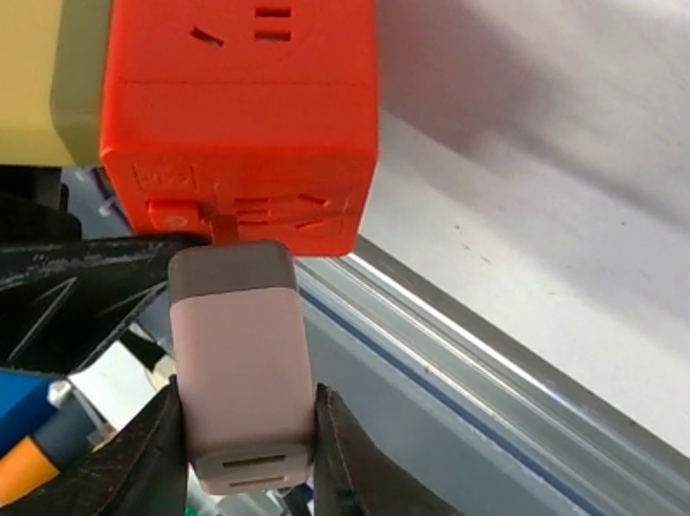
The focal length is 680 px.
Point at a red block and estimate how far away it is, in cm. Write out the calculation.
Location: (241, 101)
Endpoints: (104, 92), (377, 92)
Apparent span = 377 − 104 = 273 px
Actual span ≈ 5.7 cm
Depth = focal length × actual span / apparent span = 680 × 5.7 / 273 = 14.2 cm
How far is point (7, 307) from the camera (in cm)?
20.5
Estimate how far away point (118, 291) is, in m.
0.199
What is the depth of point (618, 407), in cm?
22.0
